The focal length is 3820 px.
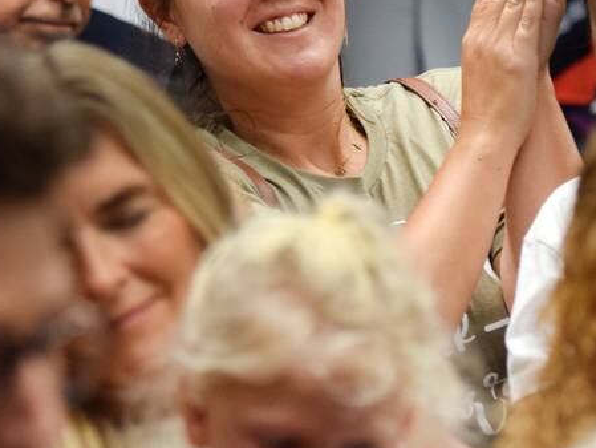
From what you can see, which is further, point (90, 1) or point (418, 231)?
point (90, 1)

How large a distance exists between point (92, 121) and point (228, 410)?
0.55 meters

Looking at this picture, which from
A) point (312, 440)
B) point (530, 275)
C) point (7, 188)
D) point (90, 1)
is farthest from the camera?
point (90, 1)

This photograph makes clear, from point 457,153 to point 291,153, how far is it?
406 mm

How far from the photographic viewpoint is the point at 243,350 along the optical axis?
3.52 meters

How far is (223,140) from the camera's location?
578cm

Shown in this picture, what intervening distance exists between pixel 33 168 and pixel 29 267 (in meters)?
0.08

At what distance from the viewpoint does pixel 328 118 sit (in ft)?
19.4

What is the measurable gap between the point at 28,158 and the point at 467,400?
8.47 ft

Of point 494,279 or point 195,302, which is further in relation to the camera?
point 494,279

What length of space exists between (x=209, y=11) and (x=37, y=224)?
3007mm

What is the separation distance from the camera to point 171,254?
4059 millimetres

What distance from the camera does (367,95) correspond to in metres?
6.24

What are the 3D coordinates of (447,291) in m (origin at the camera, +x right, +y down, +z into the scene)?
(0.21, 0.09, 5.25)

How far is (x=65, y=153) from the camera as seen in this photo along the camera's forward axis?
2902mm

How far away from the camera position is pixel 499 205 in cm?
546

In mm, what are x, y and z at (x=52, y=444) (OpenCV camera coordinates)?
(-185, 166, 2875)

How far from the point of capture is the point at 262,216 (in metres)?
3.95

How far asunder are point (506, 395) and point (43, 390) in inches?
104

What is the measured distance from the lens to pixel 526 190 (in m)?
5.73

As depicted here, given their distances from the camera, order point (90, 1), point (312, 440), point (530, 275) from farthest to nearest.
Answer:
point (90, 1) → point (530, 275) → point (312, 440)

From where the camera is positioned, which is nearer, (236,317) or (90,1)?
(236,317)

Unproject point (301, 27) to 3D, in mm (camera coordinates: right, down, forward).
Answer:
(6, -299, 5818)
